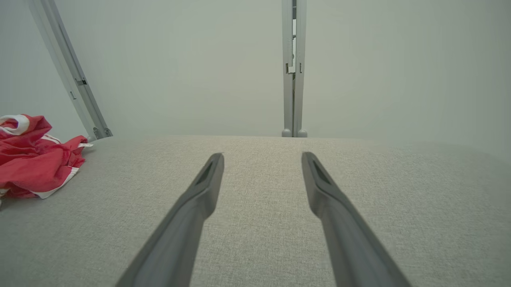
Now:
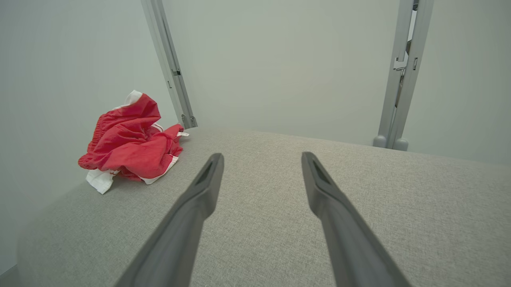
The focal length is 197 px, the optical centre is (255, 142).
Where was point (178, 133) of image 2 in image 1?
[79, 144]
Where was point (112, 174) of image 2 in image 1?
[0, 194]
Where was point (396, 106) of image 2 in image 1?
[293, 103]
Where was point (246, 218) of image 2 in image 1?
[145, 208]
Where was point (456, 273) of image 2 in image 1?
[298, 212]
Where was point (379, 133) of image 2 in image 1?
[285, 127]
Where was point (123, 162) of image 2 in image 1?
[9, 178]
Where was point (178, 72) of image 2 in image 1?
[83, 82]
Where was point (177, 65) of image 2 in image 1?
[81, 74]
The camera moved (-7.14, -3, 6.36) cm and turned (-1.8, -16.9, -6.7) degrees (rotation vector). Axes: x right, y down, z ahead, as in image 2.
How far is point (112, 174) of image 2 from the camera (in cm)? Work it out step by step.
Same point in image 1: (0, 194)
Lens distortion: too large to triangulate
Depth by eye ≈ 37.2 cm
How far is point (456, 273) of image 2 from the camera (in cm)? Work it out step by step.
Same point in image 1: (298, 212)
Lens distortion: too large to triangulate
Depth by eye ≈ 17.8 cm
